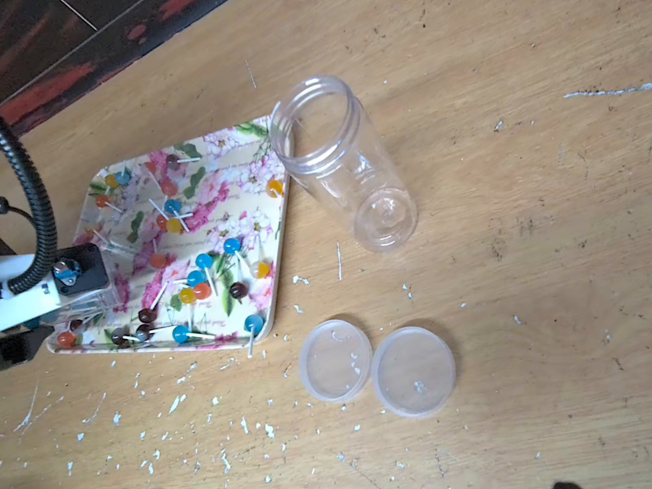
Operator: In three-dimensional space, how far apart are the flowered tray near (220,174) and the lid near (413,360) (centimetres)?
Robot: Roughly 27 cm
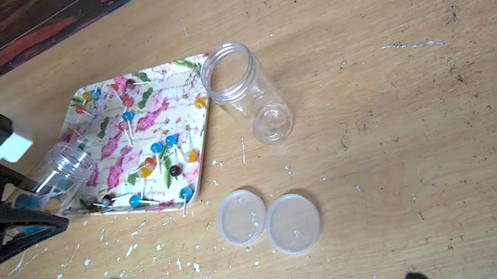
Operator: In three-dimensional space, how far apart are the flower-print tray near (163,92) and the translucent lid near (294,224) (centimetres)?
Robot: Roughly 28 cm
